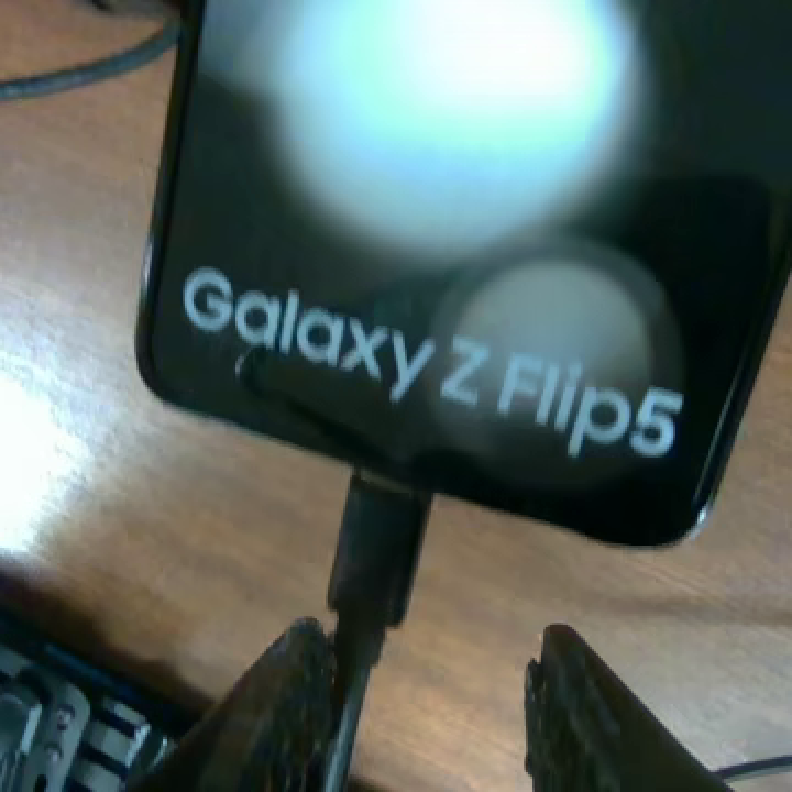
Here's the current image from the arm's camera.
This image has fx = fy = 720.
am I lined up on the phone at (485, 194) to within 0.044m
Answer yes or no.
No

